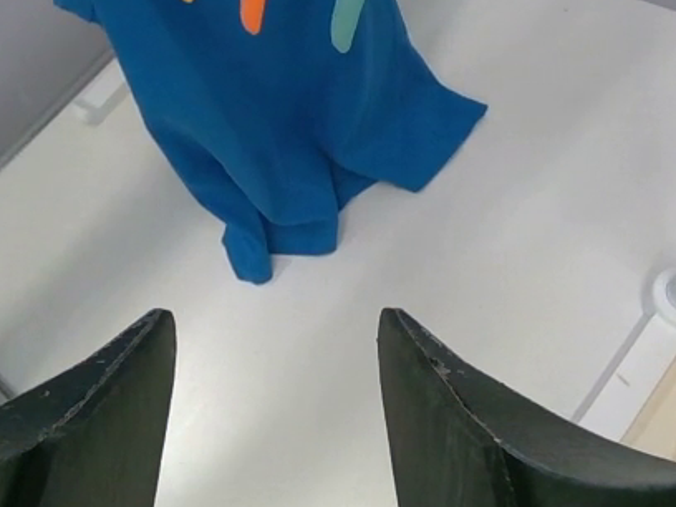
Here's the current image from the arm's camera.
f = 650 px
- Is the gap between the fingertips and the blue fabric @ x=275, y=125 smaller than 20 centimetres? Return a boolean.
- false
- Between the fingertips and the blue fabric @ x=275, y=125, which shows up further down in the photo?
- the fingertips
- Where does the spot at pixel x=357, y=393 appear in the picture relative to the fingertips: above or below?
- below
